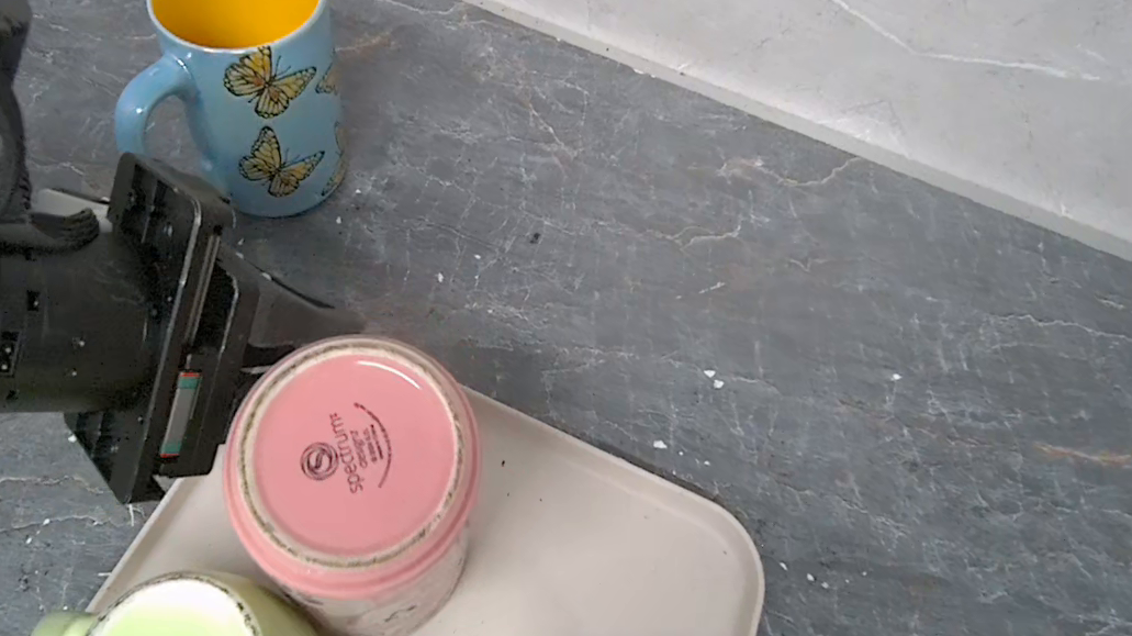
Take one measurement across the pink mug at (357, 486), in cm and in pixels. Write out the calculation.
Actual size ≈ 8.1 cm
Endpoints: (226, 463), (473, 508)
Apparent size = √((473 - 226)² + (508 - 463)²) = 251 px
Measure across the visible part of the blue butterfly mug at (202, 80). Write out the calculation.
Actual size ≈ 9.7 cm
Endpoints: (127, 85), (336, 73)
Apparent size = √((336 - 127)² + (85 - 73)²) = 209 px
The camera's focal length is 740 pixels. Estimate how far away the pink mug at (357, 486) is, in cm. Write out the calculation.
Depth = focal length · actual size / apparent size = 740 · 8.1 / 251 = 23.9 cm
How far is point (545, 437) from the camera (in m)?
0.380
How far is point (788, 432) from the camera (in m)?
0.402
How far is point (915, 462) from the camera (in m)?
0.400
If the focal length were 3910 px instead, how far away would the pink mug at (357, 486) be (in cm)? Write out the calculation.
Depth = focal length · actual size / apparent size = 3910 · 8.1 / 251 = 126.2 cm
